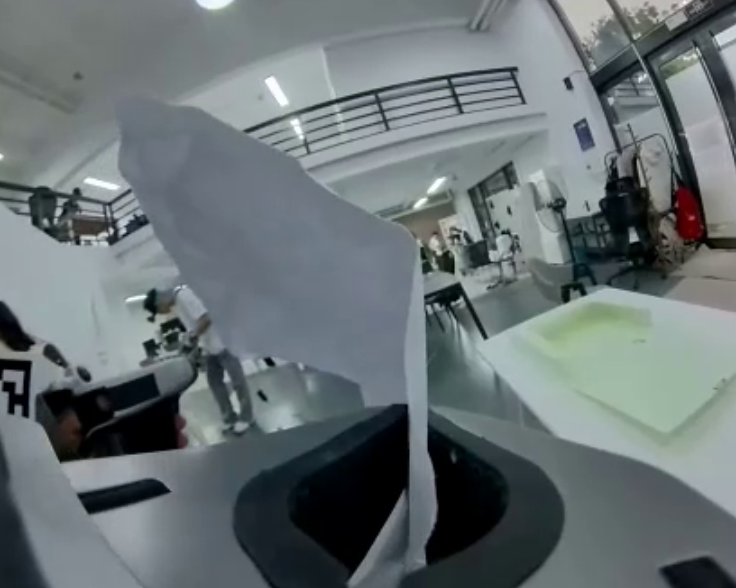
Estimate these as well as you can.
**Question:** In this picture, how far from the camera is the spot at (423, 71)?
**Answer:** Around 361.2 cm.

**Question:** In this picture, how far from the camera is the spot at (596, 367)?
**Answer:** Around 46.4 cm.

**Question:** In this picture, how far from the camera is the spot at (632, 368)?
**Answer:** Around 39.8 cm.

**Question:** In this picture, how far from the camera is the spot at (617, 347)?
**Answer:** Around 48.2 cm.

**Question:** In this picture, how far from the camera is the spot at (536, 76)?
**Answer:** Around 310.5 cm.

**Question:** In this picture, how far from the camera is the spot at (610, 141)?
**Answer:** Around 253.0 cm.

